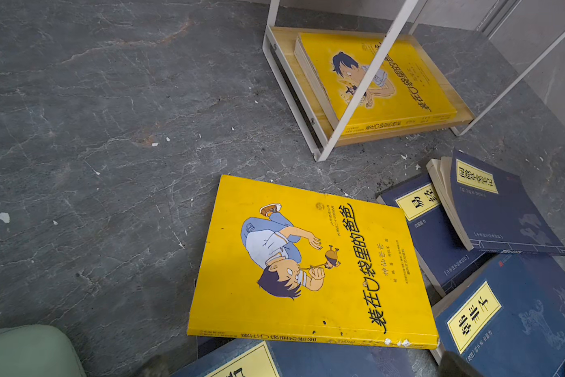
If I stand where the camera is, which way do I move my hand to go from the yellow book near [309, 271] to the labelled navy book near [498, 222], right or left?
Right

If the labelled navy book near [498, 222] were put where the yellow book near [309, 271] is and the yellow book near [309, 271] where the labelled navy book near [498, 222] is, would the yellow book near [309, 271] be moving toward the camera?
No

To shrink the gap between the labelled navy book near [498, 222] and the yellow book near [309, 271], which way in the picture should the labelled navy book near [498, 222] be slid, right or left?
Left

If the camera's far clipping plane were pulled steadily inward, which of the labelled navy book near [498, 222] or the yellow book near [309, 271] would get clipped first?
The labelled navy book

